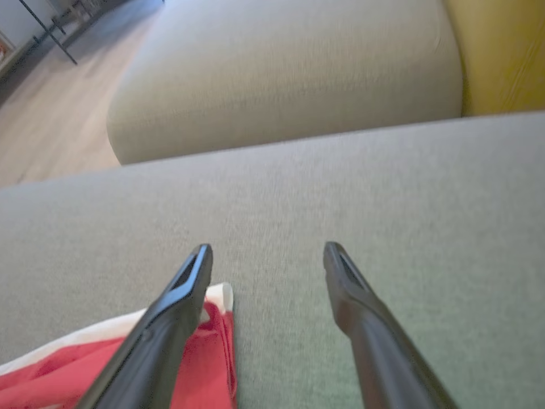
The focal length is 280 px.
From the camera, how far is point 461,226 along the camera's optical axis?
7.01 inches

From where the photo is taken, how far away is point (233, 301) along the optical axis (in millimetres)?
189

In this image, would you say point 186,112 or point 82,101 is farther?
point 82,101

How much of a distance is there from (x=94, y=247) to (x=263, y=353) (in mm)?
192

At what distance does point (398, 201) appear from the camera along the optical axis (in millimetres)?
200

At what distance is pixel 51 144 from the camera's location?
1.17 meters

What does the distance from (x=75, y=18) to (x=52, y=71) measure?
0.65 meters

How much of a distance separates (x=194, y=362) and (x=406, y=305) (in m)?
0.13

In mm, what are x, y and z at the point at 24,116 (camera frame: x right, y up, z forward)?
(-1356, 483, 1443)

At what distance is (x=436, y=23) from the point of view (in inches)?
13.33

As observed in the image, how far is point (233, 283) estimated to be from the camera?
0.20 meters

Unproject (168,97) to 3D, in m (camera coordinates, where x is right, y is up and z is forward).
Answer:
(-0.166, 0.171, 0.441)

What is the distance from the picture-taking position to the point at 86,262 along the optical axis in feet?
0.82

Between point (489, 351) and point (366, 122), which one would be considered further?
point (366, 122)

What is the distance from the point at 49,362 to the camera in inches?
7.73

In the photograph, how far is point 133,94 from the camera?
468mm

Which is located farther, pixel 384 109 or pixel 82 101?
pixel 82 101

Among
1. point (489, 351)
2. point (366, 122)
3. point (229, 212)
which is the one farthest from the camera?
point (366, 122)

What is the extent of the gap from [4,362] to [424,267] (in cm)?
32.9

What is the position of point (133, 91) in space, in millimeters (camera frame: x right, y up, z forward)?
(-238, 194, 470)

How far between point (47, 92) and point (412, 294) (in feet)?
6.63

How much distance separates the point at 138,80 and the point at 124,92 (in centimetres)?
3.3

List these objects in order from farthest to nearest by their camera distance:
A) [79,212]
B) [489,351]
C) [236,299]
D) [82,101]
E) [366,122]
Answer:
[82,101] > [366,122] > [79,212] > [236,299] > [489,351]
